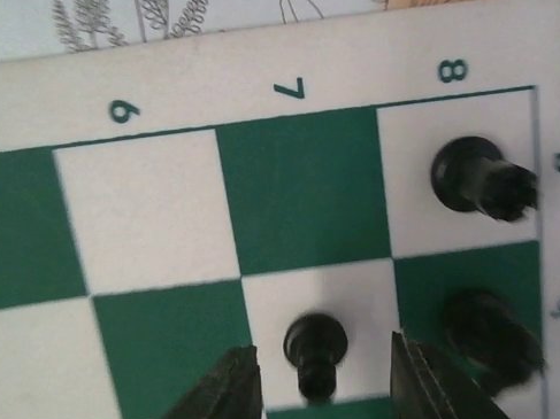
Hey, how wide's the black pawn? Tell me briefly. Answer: Around 1.4 centimetres across.
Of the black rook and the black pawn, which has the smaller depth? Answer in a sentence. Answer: It looks like the black rook is nearer.
